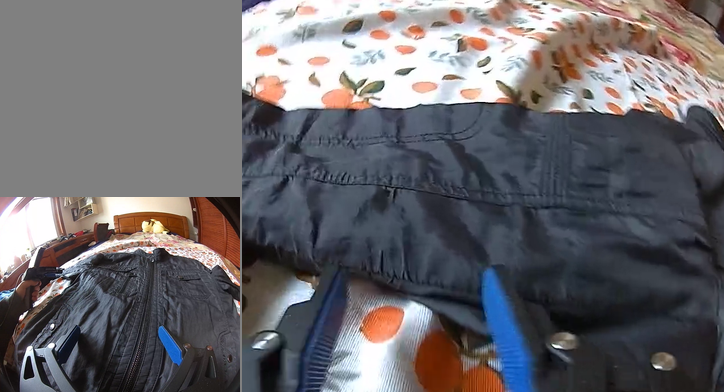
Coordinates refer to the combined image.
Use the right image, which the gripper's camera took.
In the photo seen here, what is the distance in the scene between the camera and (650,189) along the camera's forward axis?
0.578ft

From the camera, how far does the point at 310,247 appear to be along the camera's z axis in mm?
130

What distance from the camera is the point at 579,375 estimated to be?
0.07 metres

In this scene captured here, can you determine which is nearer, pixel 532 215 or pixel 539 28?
pixel 532 215

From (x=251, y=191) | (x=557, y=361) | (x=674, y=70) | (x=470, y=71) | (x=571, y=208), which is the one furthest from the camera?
(x=674, y=70)

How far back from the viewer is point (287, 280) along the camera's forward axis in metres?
0.13

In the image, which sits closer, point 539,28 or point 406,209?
point 406,209

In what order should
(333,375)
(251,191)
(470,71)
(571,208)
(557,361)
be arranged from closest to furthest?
(557,361) → (333,375) → (251,191) → (571,208) → (470,71)

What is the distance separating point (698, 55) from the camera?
691mm

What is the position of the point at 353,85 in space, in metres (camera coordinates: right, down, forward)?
(-0.095, -0.083, 0.239)

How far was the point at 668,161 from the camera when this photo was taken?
0.19 meters

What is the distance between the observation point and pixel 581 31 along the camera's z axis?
403 mm

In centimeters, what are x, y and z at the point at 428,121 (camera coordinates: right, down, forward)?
(-3.1, -4.4, 20.0)

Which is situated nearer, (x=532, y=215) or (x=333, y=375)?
(x=333, y=375)

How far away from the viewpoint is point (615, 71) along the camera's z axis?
0.39 m

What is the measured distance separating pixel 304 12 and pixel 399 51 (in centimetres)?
14.1

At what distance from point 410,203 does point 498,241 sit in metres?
0.04

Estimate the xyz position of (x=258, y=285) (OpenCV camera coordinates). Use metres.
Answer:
(-0.096, 0.041, 0.127)

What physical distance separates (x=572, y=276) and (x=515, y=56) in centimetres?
19.7

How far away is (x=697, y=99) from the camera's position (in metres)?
0.45

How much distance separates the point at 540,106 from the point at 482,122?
0.289 feet

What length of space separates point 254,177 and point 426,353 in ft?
0.36

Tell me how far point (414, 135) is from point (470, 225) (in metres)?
0.07
